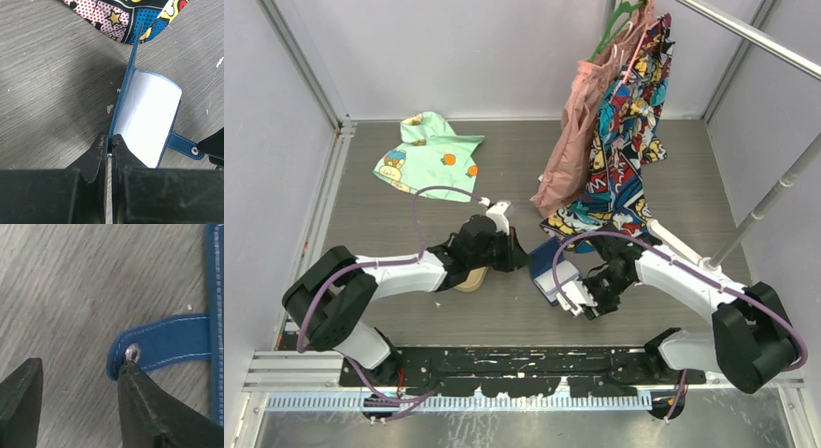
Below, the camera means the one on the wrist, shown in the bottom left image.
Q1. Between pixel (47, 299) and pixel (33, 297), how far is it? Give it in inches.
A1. 0.2 in

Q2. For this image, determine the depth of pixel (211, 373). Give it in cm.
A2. 18.0 cm

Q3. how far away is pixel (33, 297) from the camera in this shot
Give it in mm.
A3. 166 mm

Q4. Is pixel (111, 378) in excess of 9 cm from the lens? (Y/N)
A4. Y

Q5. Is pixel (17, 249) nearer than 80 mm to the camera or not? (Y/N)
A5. N

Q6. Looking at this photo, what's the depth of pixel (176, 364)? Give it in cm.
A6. 18.1 cm

